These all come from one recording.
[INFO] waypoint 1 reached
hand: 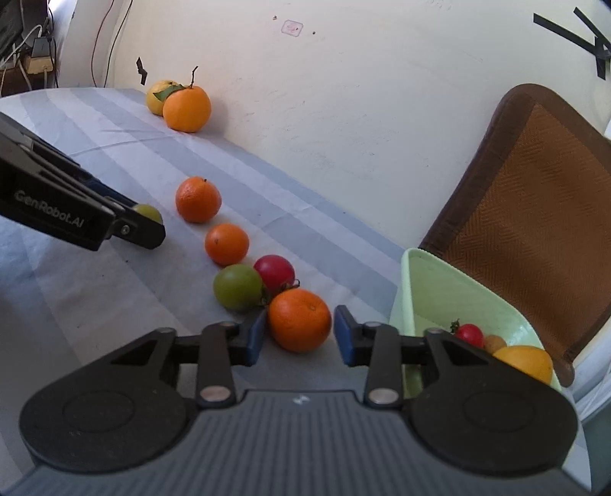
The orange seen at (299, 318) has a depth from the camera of 0.148 meters.
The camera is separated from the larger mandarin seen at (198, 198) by 0.210 meters.
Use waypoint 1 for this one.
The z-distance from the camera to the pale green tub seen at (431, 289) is 0.233 meters.
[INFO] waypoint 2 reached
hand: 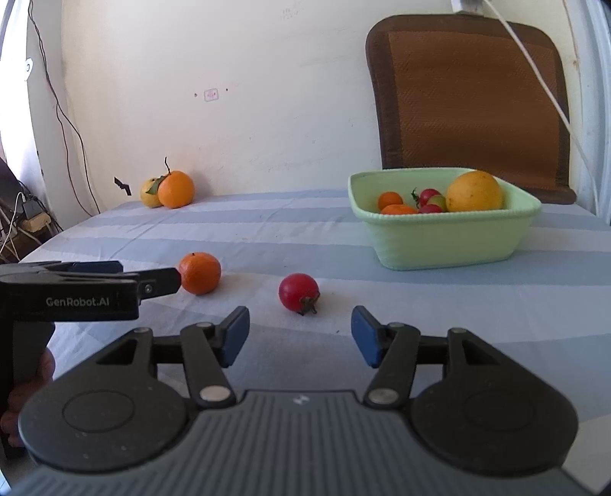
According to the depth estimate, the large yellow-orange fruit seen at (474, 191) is 0.229 meters from the camera.
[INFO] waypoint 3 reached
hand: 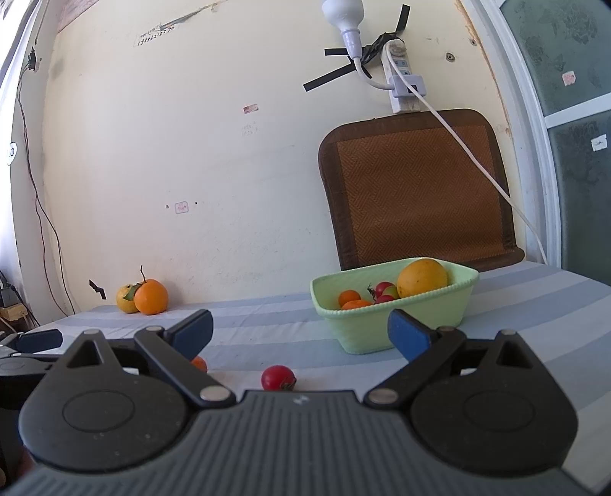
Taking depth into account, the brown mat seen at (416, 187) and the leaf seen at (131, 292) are 0.636 meters apart.
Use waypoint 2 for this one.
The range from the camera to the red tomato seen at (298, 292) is 0.189 meters.
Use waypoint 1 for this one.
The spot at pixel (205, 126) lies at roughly 0.476 meters from the camera.
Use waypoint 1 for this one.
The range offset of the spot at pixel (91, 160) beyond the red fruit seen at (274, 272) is 0.051 meters.
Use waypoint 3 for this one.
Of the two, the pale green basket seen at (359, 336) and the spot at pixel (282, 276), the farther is the spot at pixel (282, 276).
